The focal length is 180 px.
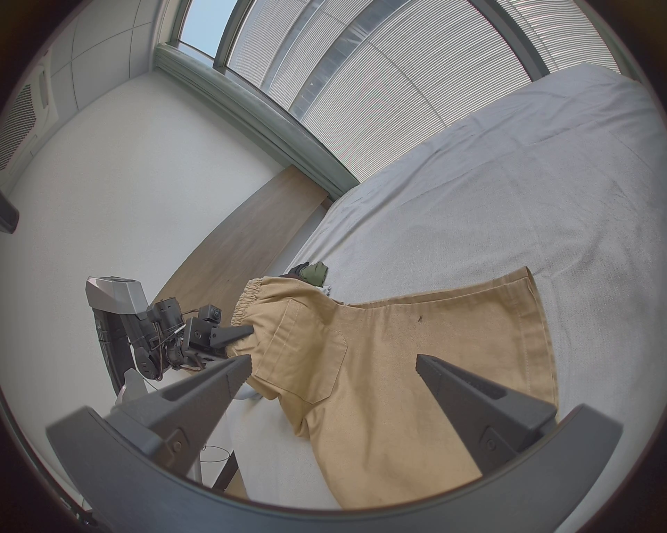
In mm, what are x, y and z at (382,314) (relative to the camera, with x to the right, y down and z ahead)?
(79, 75, 273)

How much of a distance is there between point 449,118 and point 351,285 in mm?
1072

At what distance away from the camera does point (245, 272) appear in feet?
3.109

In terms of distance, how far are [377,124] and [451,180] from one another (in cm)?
87.7

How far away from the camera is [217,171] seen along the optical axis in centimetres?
101.1

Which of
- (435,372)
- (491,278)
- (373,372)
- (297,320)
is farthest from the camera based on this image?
(297,320)

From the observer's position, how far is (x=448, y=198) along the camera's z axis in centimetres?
32.7

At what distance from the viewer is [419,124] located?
0.802 metres

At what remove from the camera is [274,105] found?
3.382ft

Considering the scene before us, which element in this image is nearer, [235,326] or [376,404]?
[376,404]

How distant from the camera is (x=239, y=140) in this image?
114.5 centimetres

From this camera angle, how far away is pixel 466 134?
1.460 ft

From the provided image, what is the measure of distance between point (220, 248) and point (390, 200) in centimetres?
89.5

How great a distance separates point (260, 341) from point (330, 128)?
4.452ft

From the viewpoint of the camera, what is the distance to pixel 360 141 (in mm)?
1053

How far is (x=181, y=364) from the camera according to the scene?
0.758ft

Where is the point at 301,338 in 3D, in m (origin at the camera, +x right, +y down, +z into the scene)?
(-0.045, 0.101, 0.242)

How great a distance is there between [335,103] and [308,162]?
1.503 feet

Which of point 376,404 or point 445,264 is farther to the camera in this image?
point 445,264

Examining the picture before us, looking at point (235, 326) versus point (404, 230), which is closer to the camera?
point (235, 326)

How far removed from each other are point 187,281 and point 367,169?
4.370ft

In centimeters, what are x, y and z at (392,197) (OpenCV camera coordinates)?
(19.5, -22.8, 55.6)

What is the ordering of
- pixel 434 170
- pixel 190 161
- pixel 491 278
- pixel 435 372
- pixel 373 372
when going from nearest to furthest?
pixel 435 372 < pixel 491 278 < pixel 373 372 < pixel 434 170 < pixel 190 161
